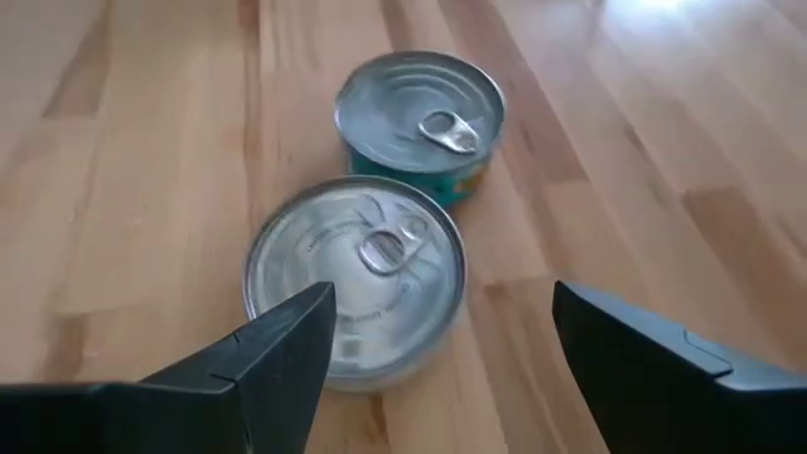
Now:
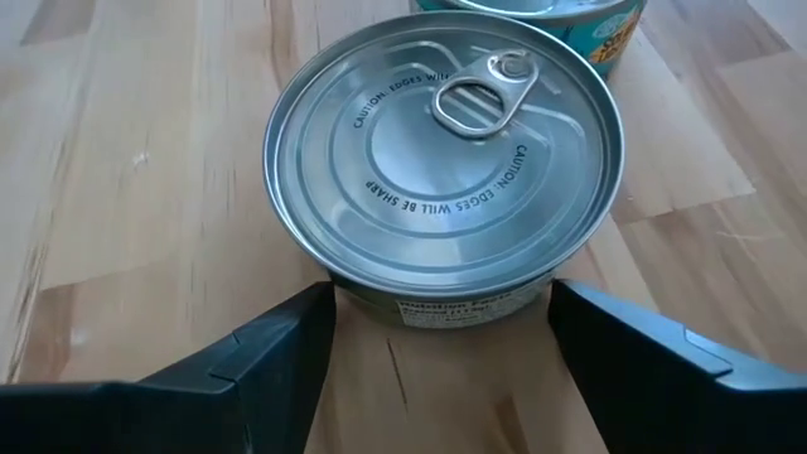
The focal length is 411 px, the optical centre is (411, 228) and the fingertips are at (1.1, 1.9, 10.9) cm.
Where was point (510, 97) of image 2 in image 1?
[408, 248]
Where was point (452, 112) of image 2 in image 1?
[370, 253]
